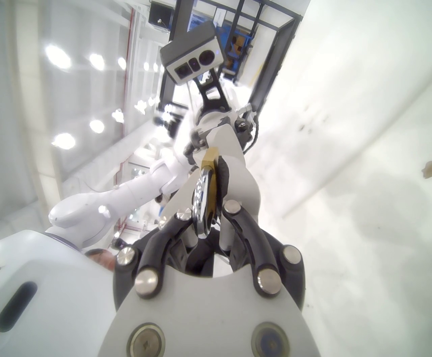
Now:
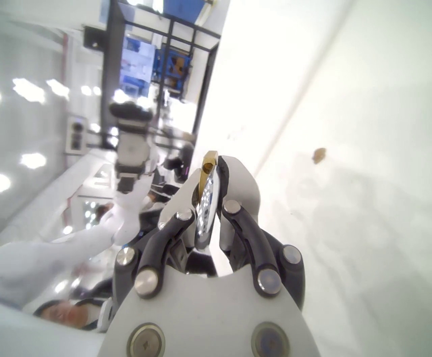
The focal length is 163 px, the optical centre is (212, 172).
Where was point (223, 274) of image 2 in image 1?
hidden
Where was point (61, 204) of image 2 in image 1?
[114, 167]
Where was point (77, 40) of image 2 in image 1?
[142, 15]
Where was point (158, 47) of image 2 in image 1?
[220, 24]
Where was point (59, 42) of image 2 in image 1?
[126, 16]
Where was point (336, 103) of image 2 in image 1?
out of view
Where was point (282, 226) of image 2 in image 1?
[363, 238]
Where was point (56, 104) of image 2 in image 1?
[119, 77]
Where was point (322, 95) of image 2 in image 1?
out of view
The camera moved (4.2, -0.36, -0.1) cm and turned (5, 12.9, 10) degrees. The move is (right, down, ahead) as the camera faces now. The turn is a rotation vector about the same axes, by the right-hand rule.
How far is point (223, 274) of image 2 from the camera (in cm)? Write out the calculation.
Match in image 1: hidden, so can't triangulate
Estimated depth ≈ 26.2 cm
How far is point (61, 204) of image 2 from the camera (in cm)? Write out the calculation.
Match in image 1: (114, 167)
Lens distortion: too large to triangulate
Estimated depth ≈ 413.2 cm
